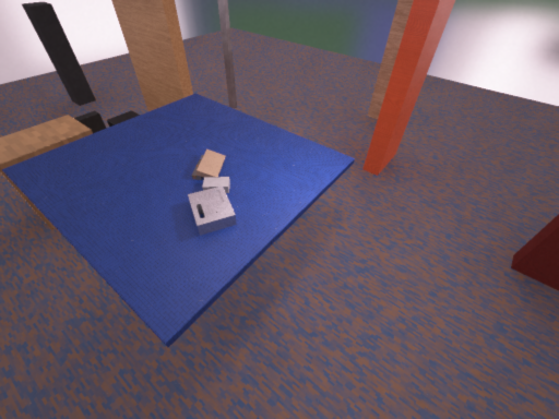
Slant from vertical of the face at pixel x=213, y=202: 84 deg
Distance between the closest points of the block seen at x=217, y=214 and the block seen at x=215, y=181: 13 millimeters
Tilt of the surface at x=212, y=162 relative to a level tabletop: 20 deg
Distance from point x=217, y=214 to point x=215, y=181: 182 millimeters
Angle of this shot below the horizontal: 45 deg
